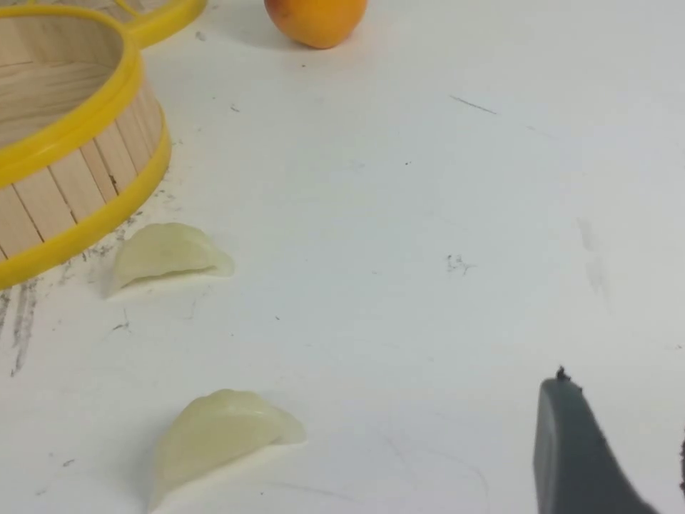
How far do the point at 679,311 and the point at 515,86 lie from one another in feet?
0.689

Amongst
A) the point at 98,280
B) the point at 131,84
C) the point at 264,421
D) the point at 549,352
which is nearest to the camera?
the point at 264,421

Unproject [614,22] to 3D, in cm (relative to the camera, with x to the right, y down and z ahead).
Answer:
(20.5, -17.6, 48.2)

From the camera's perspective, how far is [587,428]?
9.1 cm

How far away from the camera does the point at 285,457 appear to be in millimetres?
250

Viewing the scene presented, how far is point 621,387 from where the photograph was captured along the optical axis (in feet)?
0.829

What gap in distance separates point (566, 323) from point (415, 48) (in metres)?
0.283

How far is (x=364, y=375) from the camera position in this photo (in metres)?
0.273

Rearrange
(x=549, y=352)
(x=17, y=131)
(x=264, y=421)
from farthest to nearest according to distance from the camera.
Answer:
(x=17, y=131) > (x=549, y=352) > (x=264, y=421)

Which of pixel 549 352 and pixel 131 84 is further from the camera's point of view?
pixel 131 84

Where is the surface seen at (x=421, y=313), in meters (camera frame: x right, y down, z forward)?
(0.036, 0.026, 0.295)

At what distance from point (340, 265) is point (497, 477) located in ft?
0.437

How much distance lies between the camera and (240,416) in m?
0.242

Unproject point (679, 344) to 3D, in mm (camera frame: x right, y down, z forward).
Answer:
(141, 37, 264)

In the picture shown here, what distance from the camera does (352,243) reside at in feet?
1.103

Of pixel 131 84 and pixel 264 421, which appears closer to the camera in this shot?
pixel 264 421

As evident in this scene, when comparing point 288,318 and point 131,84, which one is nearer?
point 288,318

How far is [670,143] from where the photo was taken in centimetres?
36.5

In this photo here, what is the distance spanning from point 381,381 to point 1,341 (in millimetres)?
183

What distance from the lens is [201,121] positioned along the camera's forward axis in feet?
1.459

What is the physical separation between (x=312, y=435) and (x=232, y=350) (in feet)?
0.196

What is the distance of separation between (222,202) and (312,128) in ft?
0.280

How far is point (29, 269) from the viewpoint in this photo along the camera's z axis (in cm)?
34.5
